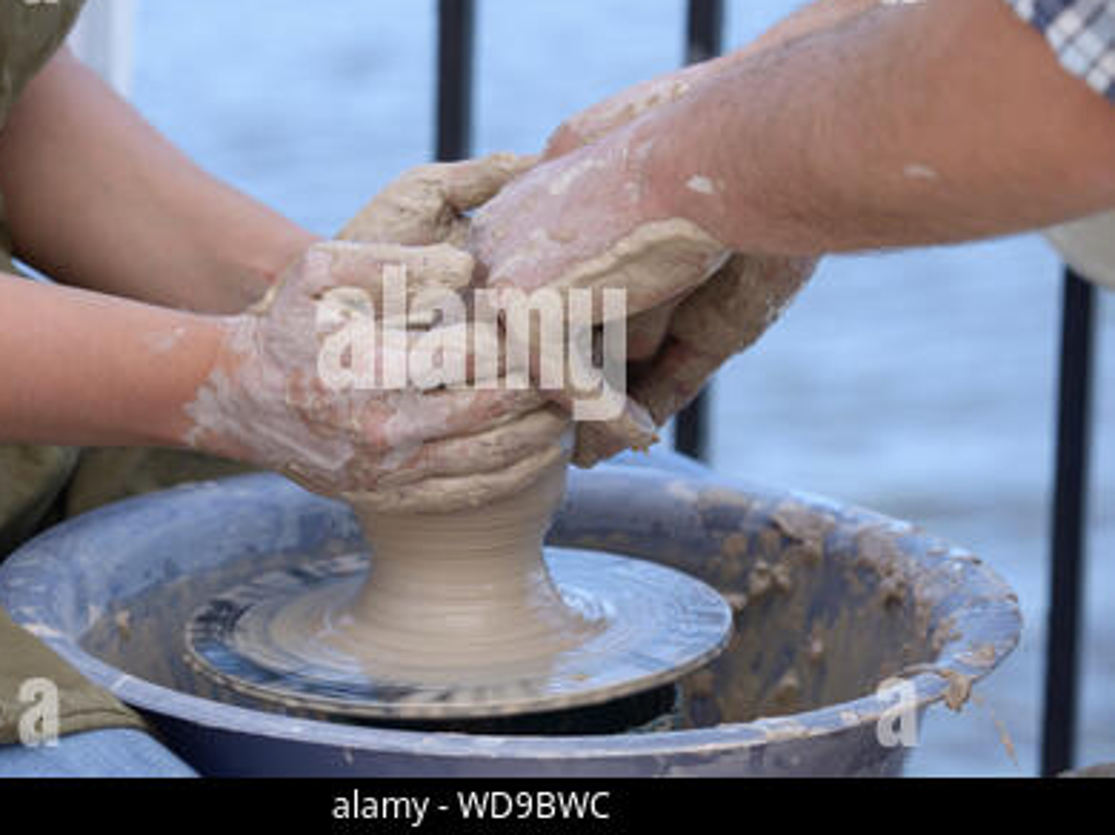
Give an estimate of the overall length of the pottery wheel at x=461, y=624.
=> 0.28 m
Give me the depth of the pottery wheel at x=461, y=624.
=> 1.27 m
